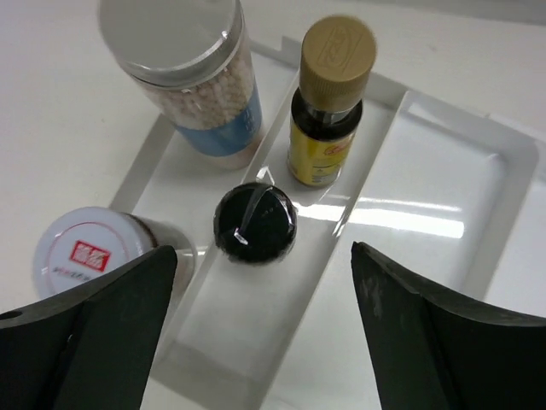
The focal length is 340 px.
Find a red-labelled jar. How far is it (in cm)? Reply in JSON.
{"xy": [85, 252], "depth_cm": 17.4}
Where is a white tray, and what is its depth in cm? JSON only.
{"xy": [426, 223], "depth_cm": 26.2}
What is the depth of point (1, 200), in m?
0.284
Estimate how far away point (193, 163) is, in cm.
27.9
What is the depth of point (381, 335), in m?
0.110
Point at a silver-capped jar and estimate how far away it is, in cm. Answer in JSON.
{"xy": [195, 77], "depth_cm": 13.6}
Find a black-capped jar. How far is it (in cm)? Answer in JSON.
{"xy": [255, 223], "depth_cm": 16.1}
